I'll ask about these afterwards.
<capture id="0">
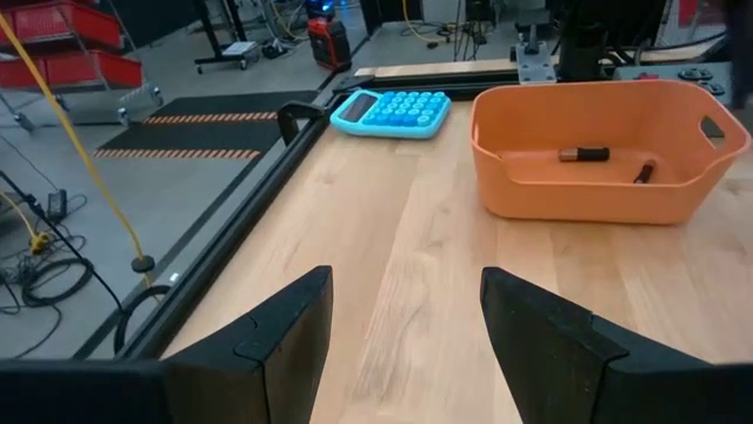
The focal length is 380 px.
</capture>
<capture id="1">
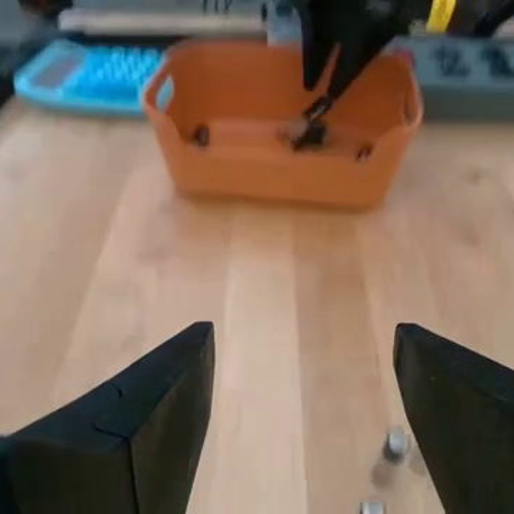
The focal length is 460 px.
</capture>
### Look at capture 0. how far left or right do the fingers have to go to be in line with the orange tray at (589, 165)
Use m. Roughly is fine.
To line the gripper up with the orange tray at (589, 165), it needs to move 0.21 meters right.

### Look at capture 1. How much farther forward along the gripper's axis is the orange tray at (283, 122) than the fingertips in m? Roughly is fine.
In the gripper's forward direction, the gap from the tips to the orange tray at (283, 122) measures 0.35 meters.

